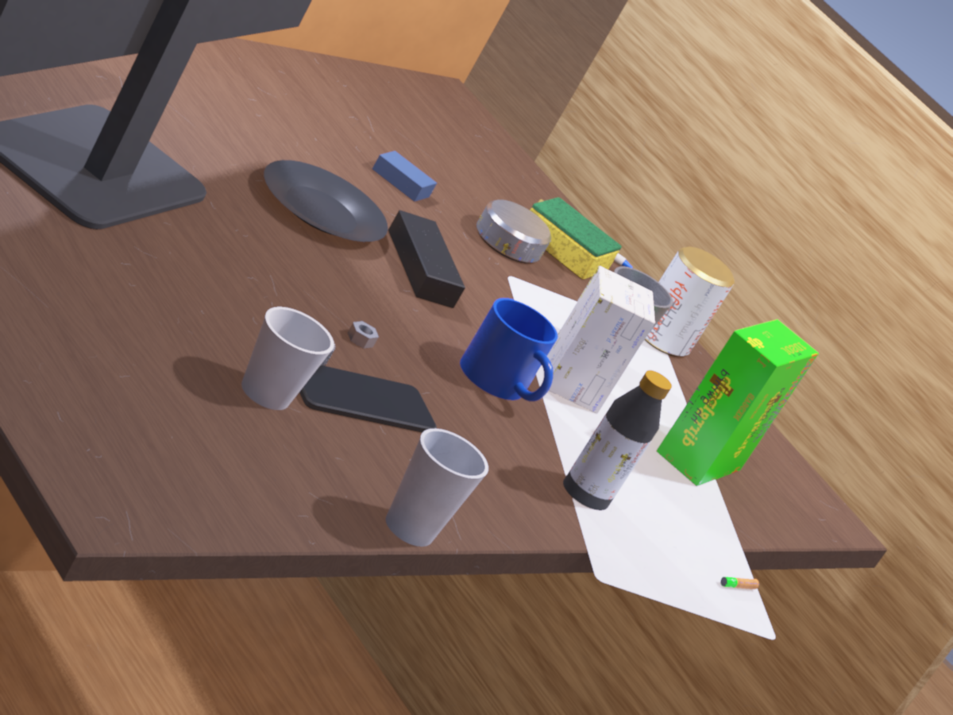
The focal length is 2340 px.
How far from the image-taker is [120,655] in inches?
127.31

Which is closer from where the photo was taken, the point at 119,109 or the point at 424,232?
the point at 119,109

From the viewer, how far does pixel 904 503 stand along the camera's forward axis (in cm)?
283.2

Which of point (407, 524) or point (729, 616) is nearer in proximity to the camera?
point (407, 524)

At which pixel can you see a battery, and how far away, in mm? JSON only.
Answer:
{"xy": [739, 582], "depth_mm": 2311}

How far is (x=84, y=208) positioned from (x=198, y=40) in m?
0.229

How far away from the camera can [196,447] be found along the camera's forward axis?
2.047 meters

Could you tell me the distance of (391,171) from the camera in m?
2.709

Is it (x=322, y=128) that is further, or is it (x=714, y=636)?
(x=714, y=636)

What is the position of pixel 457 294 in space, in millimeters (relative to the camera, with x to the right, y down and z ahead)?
(-20, -68, 2512)

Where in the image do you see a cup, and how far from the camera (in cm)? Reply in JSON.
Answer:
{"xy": [434, 485], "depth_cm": 205.1}

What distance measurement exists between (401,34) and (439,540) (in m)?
1.050

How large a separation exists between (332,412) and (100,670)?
1.112m

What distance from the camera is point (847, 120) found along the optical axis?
2924 millimetres

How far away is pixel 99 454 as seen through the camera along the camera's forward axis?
1.965 m

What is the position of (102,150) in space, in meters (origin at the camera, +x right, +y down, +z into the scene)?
(-0.374, -0.207, 2.337)

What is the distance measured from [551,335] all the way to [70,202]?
0.511m

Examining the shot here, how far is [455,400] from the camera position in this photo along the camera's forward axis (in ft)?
7.724

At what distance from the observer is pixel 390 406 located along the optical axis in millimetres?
2260
